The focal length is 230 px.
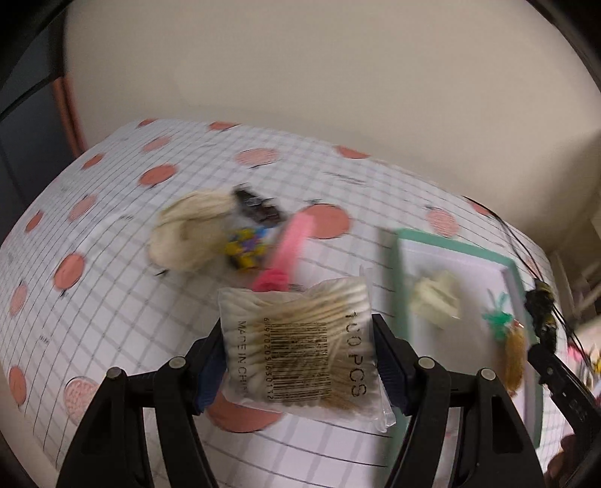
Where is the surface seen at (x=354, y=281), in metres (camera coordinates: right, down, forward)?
(0.027, 0.011, 0.111)

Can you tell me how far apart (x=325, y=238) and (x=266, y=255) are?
0.237 feet

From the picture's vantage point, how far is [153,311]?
0.193 metres

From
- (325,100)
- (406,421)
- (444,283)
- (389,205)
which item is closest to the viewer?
(406,421)

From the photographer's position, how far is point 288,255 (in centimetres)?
22.2

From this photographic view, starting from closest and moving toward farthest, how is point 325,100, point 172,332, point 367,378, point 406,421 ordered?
point 367,378, point 406,421, point 172,332, point 325,100

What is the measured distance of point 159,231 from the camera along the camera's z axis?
0.210 meters

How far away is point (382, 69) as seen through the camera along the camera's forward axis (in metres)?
0.297

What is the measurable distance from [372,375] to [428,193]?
373mm

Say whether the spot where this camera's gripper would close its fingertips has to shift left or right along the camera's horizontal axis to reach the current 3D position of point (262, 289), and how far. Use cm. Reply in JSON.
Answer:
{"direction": "left", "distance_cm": 3.1}

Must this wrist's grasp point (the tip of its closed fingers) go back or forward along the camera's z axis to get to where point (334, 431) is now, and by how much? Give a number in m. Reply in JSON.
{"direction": "forward", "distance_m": 0.019}

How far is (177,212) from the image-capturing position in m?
0.213

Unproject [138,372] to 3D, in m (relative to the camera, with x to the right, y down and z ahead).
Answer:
(-0.147, 0.105, 0.155)

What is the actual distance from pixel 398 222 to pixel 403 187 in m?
0.101

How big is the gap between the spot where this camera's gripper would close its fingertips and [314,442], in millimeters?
114

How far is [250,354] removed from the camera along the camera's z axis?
0.091 meters

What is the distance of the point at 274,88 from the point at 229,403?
531 mm

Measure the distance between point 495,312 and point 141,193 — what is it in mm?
548

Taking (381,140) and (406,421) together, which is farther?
(381,140)

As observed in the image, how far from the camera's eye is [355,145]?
426mm

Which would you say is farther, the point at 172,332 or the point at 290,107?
the point at 290,107

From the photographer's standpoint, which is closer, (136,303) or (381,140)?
(136,303)

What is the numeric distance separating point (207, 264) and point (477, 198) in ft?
1.790

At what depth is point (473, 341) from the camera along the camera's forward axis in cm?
19.8

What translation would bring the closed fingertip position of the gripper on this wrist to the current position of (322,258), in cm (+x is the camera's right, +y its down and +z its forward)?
(2.6, -3.5, 12.1)

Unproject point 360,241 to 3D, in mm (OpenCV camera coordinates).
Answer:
(73, -20, 271)

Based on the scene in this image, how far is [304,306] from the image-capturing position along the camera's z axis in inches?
4.00
